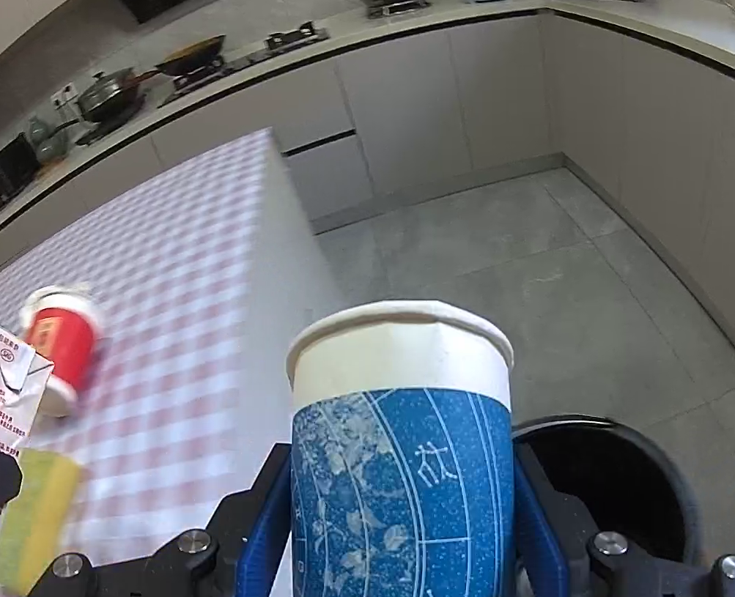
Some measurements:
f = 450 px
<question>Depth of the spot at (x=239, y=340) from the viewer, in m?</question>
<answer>0.287 m</answer>
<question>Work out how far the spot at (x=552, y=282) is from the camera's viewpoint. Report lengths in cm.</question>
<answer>143.6 cm</answer>
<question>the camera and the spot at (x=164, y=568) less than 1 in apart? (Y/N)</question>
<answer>N</answer>
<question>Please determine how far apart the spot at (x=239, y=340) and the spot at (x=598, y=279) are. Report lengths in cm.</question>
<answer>140.2 cm</answer>
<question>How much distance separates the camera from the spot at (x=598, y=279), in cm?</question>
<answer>138.6 cm</answer>
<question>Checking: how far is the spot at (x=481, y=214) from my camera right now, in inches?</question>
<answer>71.6 in</answer>
